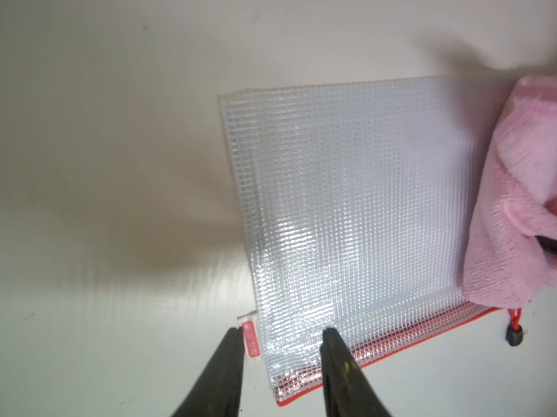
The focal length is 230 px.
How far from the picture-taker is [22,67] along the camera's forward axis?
0.086m

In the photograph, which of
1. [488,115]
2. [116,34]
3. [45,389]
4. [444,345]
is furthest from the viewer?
[444,345]

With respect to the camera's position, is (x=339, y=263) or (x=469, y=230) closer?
(x=339, y=263)

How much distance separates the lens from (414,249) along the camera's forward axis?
15.9 cm

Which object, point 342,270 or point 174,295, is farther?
point 342,270

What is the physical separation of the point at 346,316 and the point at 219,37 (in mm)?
164

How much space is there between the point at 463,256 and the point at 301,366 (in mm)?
142

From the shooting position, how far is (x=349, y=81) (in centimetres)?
12.0

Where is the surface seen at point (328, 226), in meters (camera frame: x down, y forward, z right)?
(0.010, 0.137, 0.029)

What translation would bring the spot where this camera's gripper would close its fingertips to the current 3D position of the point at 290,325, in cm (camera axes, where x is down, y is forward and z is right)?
(1.9, 5.1, 0.6)

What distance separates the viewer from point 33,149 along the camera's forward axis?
0.302 feet

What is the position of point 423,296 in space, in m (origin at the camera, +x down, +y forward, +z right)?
(0.062, 0.172, 0.109)

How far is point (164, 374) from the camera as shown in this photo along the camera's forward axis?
0.425ft

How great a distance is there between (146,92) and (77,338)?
11.2 cm

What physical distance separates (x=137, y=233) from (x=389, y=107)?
0.144m

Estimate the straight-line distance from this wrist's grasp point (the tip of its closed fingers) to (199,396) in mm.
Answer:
40

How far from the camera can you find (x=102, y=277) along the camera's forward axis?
0.360 feet

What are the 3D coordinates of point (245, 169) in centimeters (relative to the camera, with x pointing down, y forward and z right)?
(-1.8, 11.6, -1.6)

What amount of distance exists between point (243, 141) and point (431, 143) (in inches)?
4.56

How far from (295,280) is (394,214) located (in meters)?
0.074

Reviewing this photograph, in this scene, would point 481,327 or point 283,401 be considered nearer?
point 283,401

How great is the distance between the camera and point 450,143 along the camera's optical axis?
5.75 inches

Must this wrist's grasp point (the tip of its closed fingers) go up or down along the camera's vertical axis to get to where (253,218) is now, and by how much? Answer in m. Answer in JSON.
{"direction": "up", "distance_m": 0.045}

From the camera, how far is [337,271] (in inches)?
5.75

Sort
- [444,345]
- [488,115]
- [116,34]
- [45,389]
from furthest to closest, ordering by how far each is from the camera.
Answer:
[444,345] → [488,115] → [45,389] → [116,34]

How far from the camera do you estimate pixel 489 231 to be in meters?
0.155

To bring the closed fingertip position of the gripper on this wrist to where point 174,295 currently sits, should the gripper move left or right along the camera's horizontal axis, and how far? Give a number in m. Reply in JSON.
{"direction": "left", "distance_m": 0.056}
